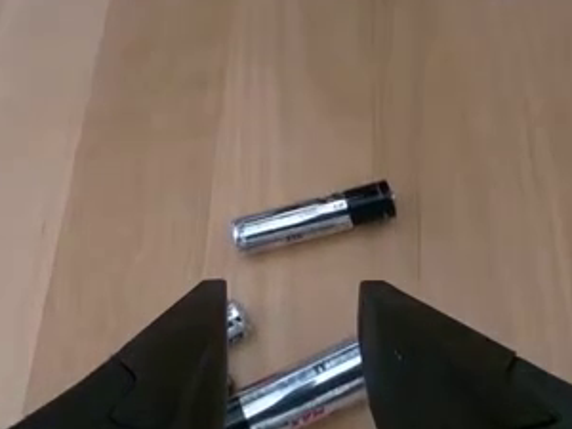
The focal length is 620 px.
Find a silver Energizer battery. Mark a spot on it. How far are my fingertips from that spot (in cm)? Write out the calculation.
Where the fingertips would meet: pixel (305, 311), depth ≈ 11.0 cm
Silver Energizer battery: pixel (286, 403), depth ≈ 14.2 cm
Forward = object depth - fingertip depth = 14.2 - 11.0 = 3.2 cm
Right of the fingertips ≈ -0.1 cm
Down from the fingertips ≈ 2.7 cm
Straight-line distance = sqrt(forward^2 + right^2 + down^2) = sqrt(3.2^2 + (-0.1)^2 + 2.7^2) = 4.2 cm
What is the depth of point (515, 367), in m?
0.072
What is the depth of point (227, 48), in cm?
20.0
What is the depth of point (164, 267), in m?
0.173
